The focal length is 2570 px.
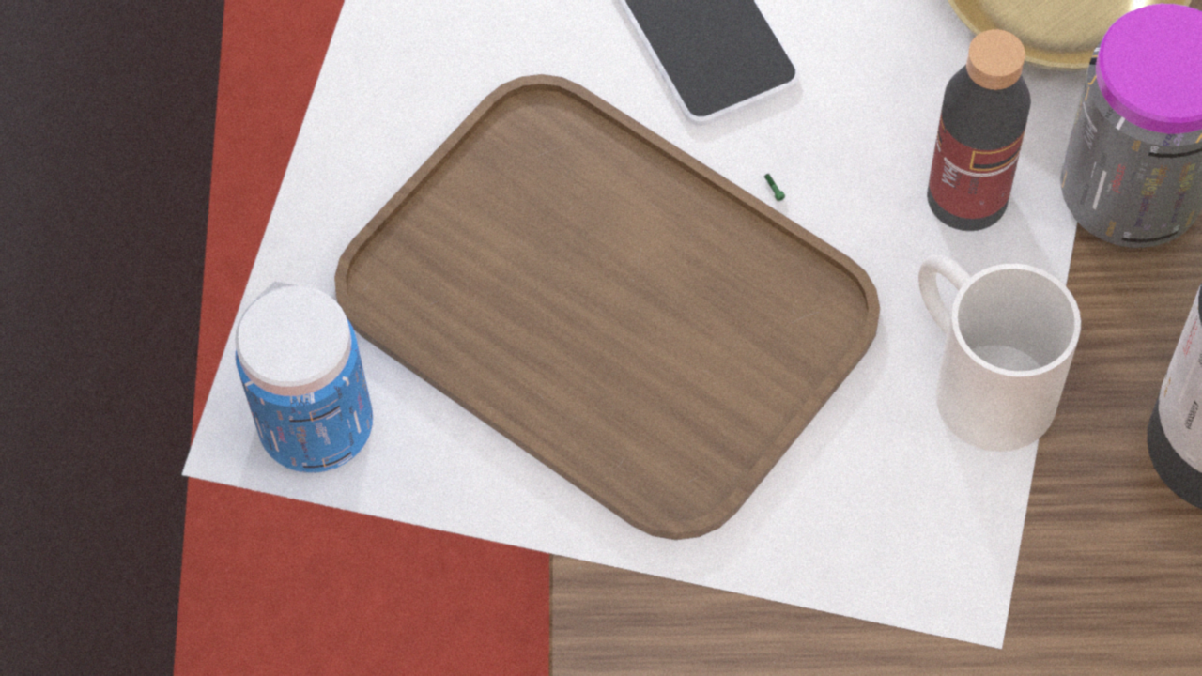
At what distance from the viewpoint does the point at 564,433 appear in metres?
1.441

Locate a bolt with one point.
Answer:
(775, 188)

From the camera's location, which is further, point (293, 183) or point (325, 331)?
point (293, 183)

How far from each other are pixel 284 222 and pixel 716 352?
268mm

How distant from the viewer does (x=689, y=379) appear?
1.455 meters

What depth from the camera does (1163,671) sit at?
4.499 ft

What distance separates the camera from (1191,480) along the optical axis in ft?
4.577

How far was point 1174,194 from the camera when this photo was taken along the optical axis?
1.435m

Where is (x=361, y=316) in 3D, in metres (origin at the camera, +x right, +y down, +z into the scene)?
(-0.137, -0.012, 1.470)

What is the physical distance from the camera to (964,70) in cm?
139.8

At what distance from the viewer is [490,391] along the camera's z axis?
1454 millimetres

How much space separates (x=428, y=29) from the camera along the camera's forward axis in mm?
1574

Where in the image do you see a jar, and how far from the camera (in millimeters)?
(303, 379), 1340 millimeters

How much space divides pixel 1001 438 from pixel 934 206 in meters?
0.157

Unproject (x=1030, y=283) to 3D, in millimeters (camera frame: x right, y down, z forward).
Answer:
(233, -30, 1391)

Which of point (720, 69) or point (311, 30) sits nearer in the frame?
point (720, 69)

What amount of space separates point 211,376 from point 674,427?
3.255ft

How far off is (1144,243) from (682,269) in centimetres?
26.7

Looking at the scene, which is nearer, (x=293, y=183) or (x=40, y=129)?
(x=293, y=183)
